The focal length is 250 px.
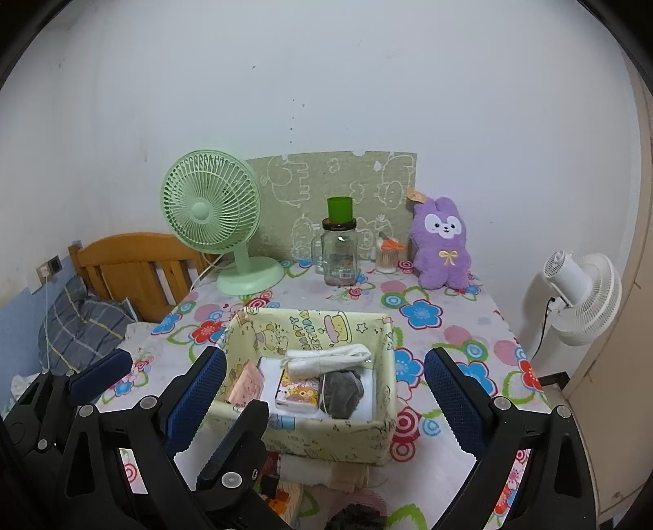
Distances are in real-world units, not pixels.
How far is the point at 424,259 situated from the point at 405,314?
144mm

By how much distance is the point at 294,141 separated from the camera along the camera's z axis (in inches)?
21.37

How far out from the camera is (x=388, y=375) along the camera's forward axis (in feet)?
0.72

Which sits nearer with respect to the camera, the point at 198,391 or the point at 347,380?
the point at 198,391

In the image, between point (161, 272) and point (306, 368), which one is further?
point (161, 272)

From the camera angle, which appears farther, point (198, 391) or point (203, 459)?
point (203, 459)

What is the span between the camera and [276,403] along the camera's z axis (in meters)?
0.27

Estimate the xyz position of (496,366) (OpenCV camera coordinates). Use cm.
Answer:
(26.6, 13.5, 30.7)

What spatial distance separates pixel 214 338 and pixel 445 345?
1.307ft

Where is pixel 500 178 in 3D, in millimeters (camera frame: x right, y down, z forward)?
(463, -265, 504)

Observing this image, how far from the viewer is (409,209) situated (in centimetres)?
58.9

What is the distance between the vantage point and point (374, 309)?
47.0cm

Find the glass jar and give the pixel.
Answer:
(340,255)

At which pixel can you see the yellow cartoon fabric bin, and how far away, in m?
(327,438), 0.188 m

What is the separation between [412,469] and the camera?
0.663 ft

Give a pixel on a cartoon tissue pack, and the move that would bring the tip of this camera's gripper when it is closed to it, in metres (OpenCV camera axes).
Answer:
(298, 394), offset (-0.032, 0.100, 0.148)

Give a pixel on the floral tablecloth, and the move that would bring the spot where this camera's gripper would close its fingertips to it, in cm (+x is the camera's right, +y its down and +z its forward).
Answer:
(469, 338), offset (24.7, 6.5, 24.1)

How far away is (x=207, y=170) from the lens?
379mm

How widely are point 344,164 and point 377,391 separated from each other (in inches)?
19.81

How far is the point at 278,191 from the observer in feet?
2.00

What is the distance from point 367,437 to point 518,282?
29.46 inches
